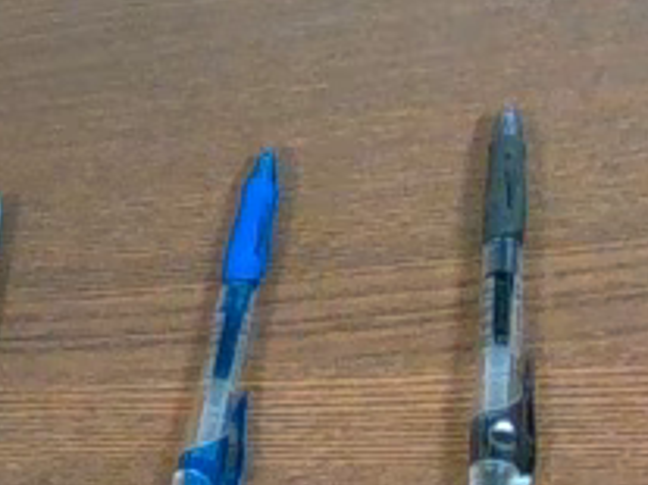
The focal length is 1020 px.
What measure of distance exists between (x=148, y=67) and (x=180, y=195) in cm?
7.4

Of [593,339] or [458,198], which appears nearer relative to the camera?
[593,339]

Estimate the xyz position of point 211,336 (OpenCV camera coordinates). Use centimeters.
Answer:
(-3.3, 2.7, 29.1)

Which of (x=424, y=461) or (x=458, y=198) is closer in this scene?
(x=424, y=461)

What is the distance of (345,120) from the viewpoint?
0.342 meters

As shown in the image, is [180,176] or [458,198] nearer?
[458,198]

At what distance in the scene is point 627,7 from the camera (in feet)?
1.172

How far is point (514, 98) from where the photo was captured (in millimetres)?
336

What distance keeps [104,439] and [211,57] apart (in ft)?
0.533

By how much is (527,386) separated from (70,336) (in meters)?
0.131

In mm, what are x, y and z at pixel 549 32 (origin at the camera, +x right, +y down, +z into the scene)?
(74, -71, 356)

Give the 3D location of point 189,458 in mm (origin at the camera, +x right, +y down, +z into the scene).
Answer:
(-34, 54, 253)

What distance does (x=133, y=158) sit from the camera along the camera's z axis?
34.8 cm

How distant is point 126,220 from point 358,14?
4.77 inches

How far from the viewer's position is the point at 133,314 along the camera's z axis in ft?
0.987

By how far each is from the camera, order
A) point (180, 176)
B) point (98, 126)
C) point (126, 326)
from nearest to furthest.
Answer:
1. point (126, 326)
2. point (180, 176)
3. point (98, 126)

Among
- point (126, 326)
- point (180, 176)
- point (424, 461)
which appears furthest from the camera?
point (180, 176)

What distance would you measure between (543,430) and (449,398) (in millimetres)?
24

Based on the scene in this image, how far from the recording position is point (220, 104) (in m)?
0.360

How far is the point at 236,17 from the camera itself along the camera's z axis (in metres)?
0.393

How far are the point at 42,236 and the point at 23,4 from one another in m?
0.147

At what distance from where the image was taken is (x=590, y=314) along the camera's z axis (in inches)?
10.93

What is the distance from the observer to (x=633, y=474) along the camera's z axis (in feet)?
0.809
